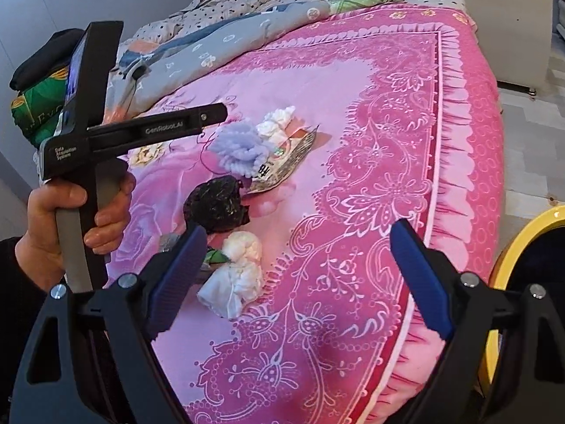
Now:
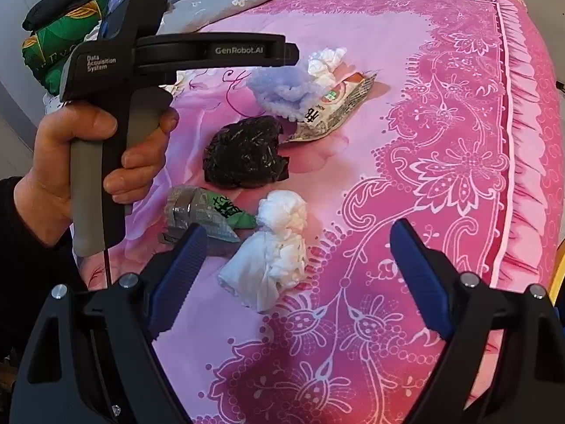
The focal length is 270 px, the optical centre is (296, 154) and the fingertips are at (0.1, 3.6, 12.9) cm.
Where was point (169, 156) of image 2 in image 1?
[158, 212]
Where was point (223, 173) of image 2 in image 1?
[198, 222]
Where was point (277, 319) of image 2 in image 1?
[243, 324]
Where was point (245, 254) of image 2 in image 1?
[215, 278]
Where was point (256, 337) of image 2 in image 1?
[229, 338]
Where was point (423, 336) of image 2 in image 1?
[353, 330]
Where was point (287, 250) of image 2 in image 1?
[246, 273]
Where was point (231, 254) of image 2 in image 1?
[206, 279]
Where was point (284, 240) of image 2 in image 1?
[242, 266]
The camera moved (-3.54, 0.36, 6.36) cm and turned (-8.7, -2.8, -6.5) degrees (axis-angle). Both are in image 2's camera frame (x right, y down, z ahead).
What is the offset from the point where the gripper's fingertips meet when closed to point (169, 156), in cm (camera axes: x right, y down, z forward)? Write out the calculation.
In image 1: (158, 212)
Lens distortion: too large to triangulate
Depth by eye ≈ 28.8 cm
Right of the camera ≈ -14.8 cm
Down from the camera ≈ 0.3 cm
Offset = (right, down, depth) - fingertips = (-14.8, 0.3, 28.8) - (0.1, 3.6, 12.9) = (-14.9, -3.3, 15.9) cm
Between the fingers? no
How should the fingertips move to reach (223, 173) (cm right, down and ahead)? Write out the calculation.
In image 1: (198, 222)
Lens distortion: too large to triangulate
Depth by eye ≈ 20.6 cm
Right of the camera ≈ -5.8 cm
Down from the camera ≈ 1.5 cm
Offset = (right, down, depth) - fingertips = (-5.8, 1.5, 20.6) - (0.1, 3.6, 12.9) = (-5.9, -2.1, 7.7) cm
Between the fingers? no
